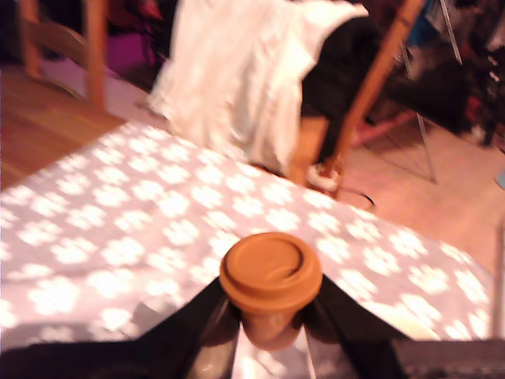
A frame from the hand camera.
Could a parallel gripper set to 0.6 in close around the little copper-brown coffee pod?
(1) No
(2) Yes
(1)
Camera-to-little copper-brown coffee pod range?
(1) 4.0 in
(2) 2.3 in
(1)
